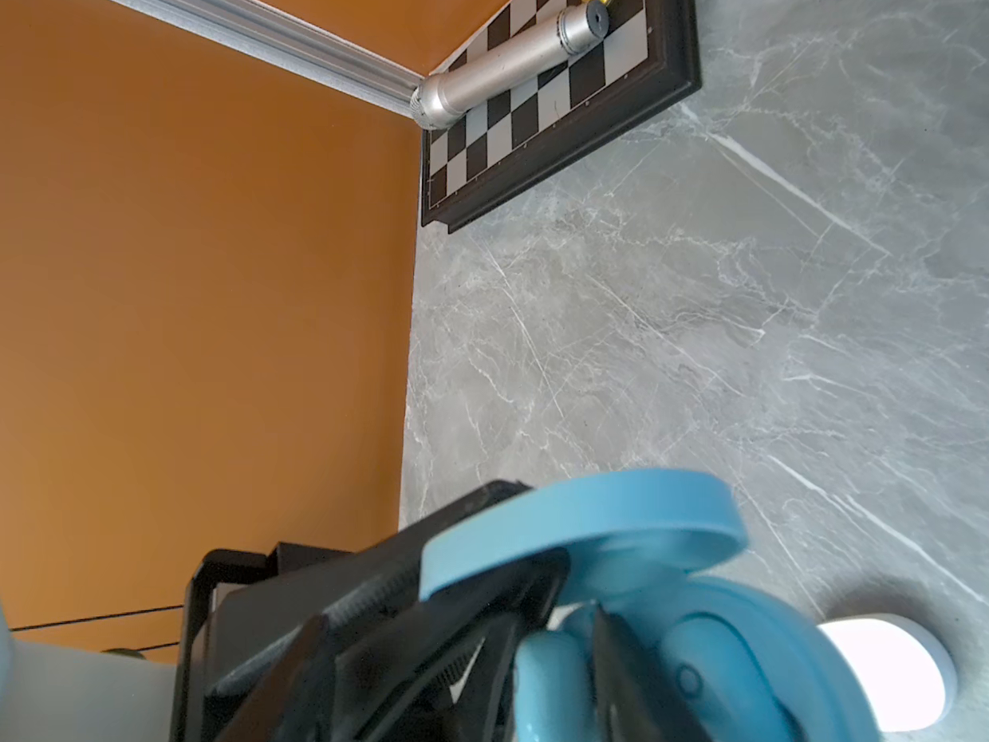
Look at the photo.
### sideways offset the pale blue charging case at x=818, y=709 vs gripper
right: 4.7 centimeters

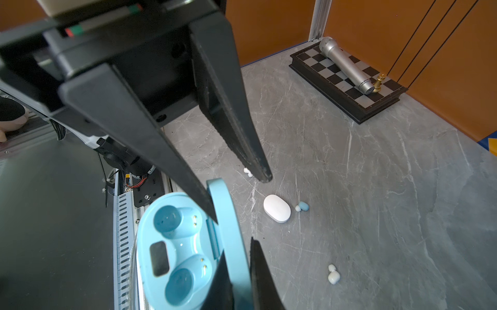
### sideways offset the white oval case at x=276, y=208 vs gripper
right: 6.7 centimeters

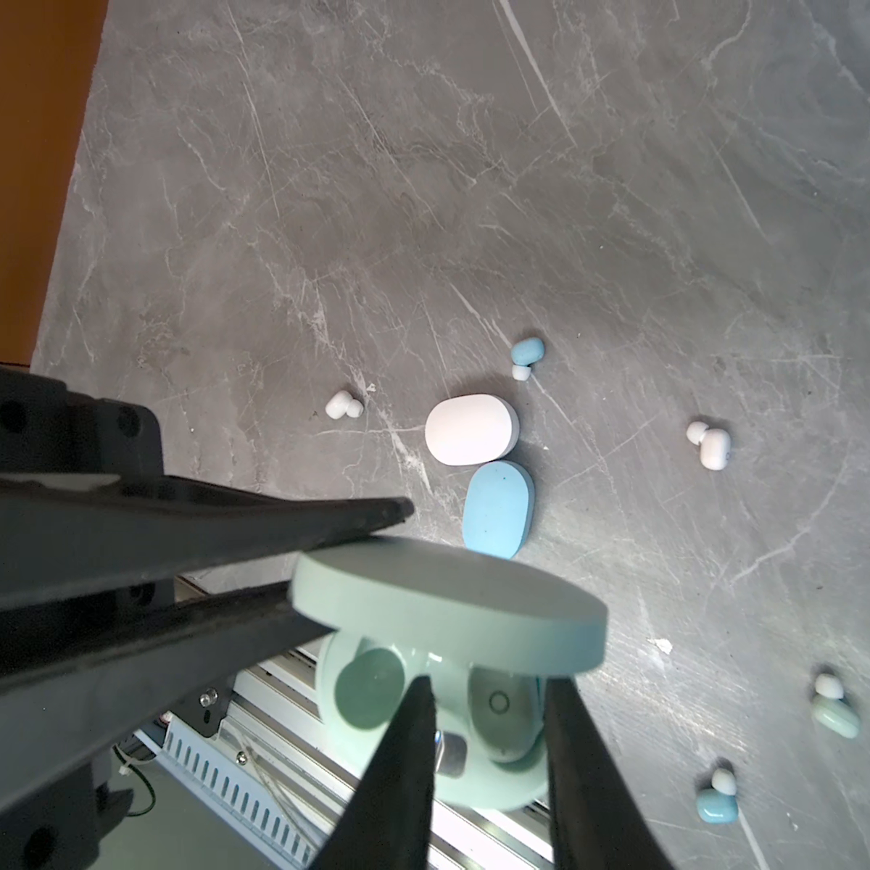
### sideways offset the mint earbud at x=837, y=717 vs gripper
right: 17.4 centimeters

